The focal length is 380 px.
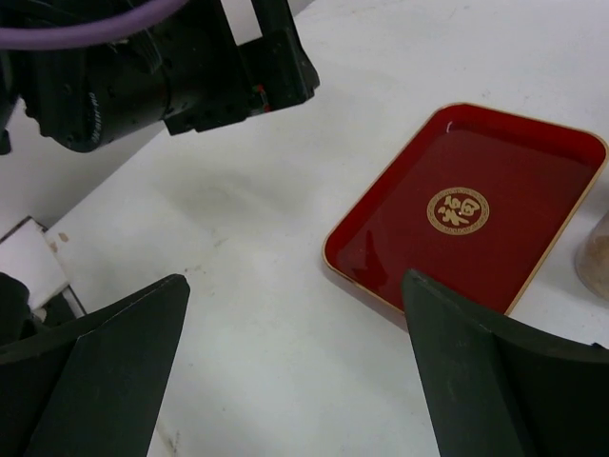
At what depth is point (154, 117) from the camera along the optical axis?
22.0cm

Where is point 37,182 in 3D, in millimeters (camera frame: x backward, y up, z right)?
(-589, 79, -427)

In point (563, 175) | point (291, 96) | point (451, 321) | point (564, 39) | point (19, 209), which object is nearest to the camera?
point (451, 321)

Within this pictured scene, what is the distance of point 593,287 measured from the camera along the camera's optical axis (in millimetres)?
277

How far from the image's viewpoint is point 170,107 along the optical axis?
8.95 inches

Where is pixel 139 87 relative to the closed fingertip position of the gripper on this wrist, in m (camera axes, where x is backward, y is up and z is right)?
(-0.047, 0.096, -0.083)

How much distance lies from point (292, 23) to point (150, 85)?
0.116 m

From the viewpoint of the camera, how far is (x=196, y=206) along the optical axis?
1.595 ft

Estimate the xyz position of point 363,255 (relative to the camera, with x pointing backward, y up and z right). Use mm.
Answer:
(-362, -23, 55)

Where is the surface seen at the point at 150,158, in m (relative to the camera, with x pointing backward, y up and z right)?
(-0.587, 0.116, -0.245)

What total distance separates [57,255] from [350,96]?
468 millimetres

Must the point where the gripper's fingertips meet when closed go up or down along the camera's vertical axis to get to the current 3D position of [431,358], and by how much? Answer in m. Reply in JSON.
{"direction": "down", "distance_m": 0.020}

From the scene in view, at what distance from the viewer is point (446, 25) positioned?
1.743ft

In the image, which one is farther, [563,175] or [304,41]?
[304,41]

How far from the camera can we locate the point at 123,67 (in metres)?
0.186

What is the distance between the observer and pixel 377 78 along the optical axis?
0.514 meters

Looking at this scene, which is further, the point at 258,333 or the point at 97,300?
the point at 97,300

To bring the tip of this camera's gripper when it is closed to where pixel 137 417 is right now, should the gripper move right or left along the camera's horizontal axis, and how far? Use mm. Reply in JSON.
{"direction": "left", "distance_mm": 43}

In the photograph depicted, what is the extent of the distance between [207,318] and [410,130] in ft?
1.012

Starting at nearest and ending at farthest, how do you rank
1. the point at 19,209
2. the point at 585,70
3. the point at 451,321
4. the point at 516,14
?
the point at 451,321, the point at 585,70, the point at 516,14, the point at 19,209

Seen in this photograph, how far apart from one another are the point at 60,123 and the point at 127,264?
31.2cm

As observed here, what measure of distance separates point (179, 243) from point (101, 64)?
302mm

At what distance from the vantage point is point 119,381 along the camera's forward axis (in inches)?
3.74

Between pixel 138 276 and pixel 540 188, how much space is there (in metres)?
0.441

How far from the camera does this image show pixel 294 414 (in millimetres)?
301

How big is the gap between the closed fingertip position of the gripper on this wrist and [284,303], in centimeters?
22.0
